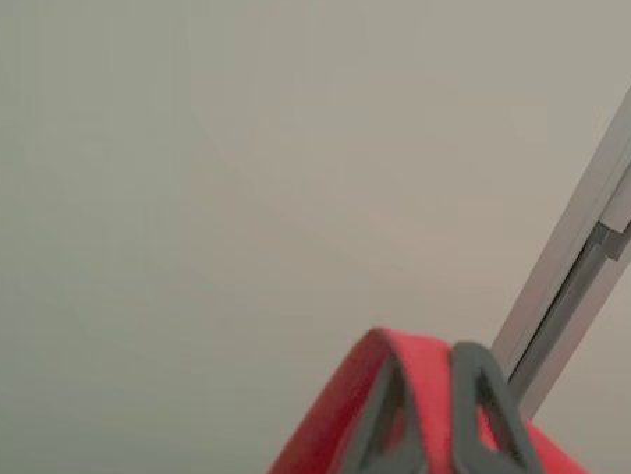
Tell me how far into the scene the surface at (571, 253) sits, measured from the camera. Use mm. Around 460 mm
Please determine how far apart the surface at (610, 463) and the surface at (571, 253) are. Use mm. Around 199 mm
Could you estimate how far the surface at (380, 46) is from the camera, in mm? Around 409 mm
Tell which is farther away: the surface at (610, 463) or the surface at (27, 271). The surface at (610, 463)
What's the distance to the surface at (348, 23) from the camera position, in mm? Around 404 mm
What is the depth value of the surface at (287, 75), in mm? Around 413 mm
